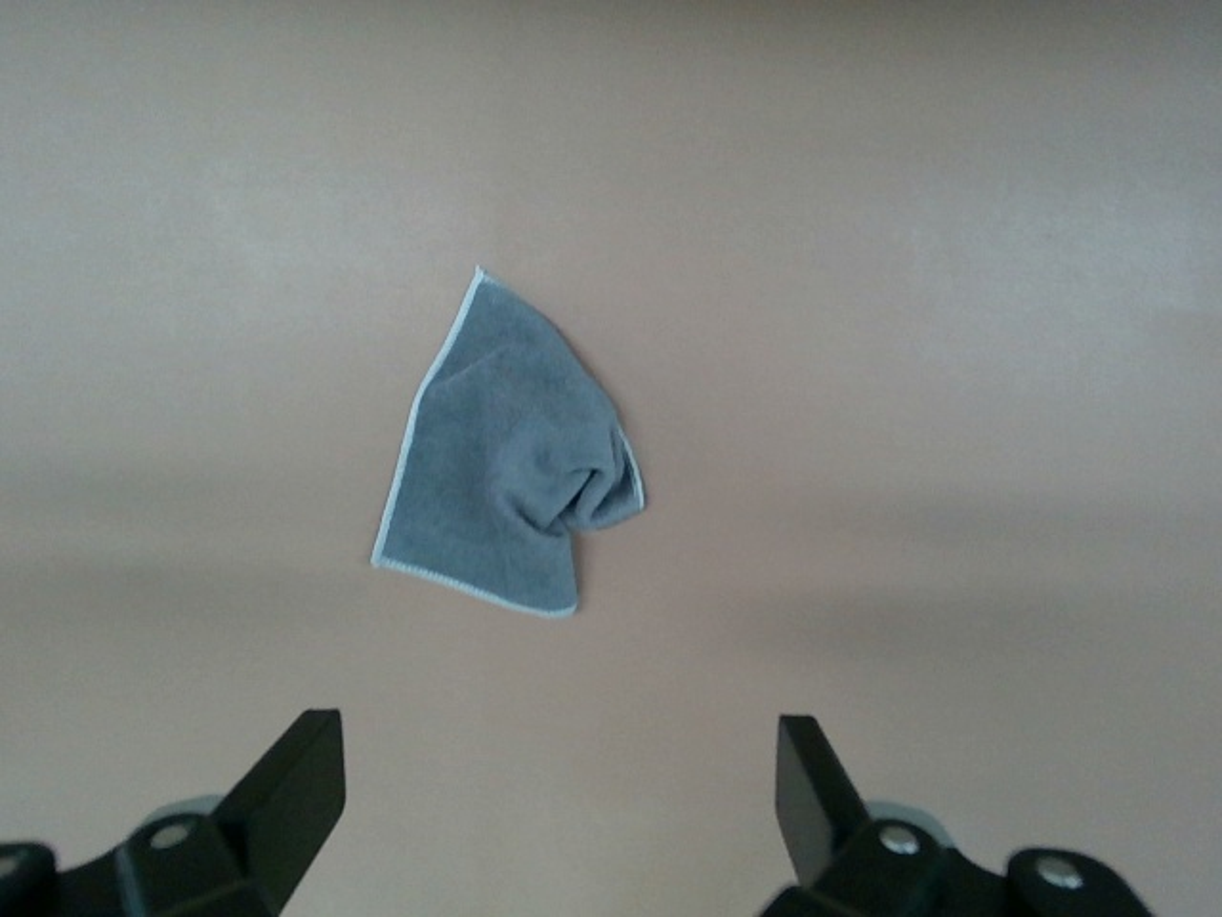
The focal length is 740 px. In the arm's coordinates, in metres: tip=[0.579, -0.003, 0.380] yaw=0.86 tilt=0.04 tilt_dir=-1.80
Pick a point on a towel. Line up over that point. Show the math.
Towel: pixel (516, 457)
Going straight down, the gripper lands at: (614, 478)
Error right in the image ≈ -0.064 m
Error up in the image ≈ 0.018 m
Image right, in the arm's axes = (cos(yaw), sin(yaw)) = (cos(0.86), sin(0.86)) = (0.652, 0.758)
Image up, in the arm's axes = (-sin(yaw), cos(yaw)) = (-0.758, 0.652)
Move = error right * image right + error up * image up = -0.064 * (0.652, 0.758) + 0.018 * (-0.758, 0.652) = (-0.055, -0.037) m
Goal = tip + move = (0.579, -0.003) + (-0.055, -0.037) = (0.524, -0.040) m
Distance to move = sqrt((-0.055)^2 + (-0.037)^2) = 0.066 m
Lined up to begin with (within 0.02 m)? 0.066 >= 0.02, so no
